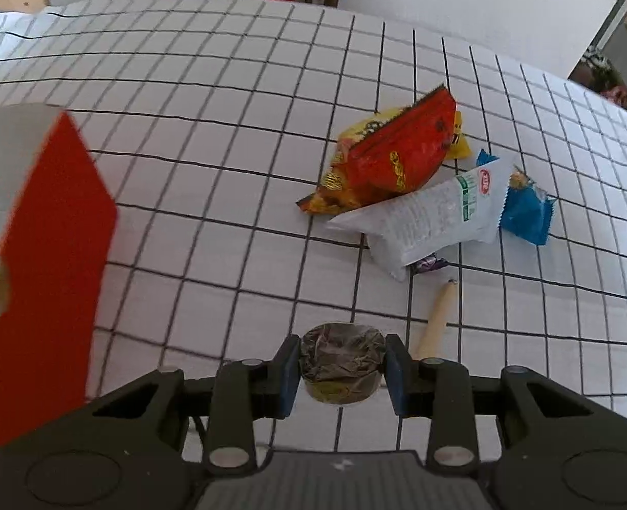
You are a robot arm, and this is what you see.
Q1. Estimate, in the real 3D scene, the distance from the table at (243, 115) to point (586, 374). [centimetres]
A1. 36.0 cm

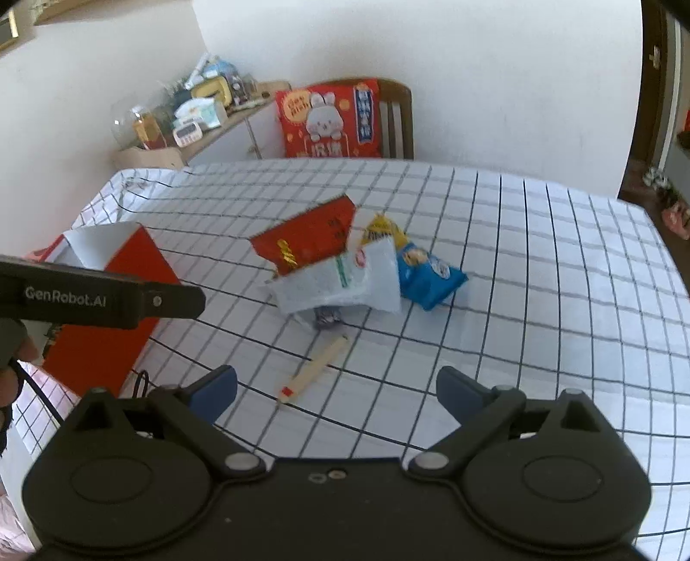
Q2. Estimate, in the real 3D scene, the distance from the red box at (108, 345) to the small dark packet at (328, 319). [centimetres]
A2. 24.9 cm

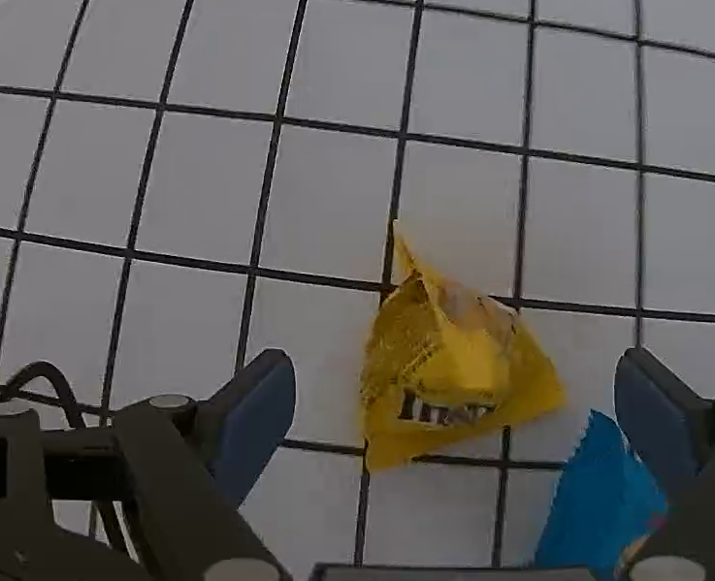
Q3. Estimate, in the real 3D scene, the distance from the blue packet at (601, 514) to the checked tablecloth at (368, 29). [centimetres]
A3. 16.0 cm

